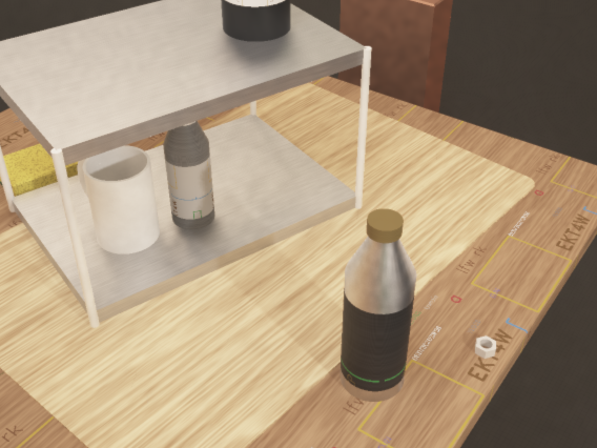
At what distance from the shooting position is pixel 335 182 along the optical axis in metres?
0.992

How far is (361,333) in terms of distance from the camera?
0.699 meters

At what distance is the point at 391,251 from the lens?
0.658 meters

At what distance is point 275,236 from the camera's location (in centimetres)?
92.0

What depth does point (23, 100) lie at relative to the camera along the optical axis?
760mm

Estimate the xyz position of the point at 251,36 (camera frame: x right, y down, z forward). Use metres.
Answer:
(-0.050, -0.202, 0.857)

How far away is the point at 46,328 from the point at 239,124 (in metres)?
0.409

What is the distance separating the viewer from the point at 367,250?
0.664 metres

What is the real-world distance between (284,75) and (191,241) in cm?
22.4

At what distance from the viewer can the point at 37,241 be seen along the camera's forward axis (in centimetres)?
92.3

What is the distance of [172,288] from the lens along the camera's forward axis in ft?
2.840

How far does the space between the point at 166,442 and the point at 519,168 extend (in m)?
0.595

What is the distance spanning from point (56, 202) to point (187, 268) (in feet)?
0.680

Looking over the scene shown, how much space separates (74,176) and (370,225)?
1.623 ft

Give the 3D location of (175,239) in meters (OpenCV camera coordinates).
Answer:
(-0.140, 0.017, 0.906)

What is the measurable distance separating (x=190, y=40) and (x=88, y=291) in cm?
28.9

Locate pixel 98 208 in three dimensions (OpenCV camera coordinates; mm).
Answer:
(-213, -16, 854)

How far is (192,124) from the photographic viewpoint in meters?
0.851
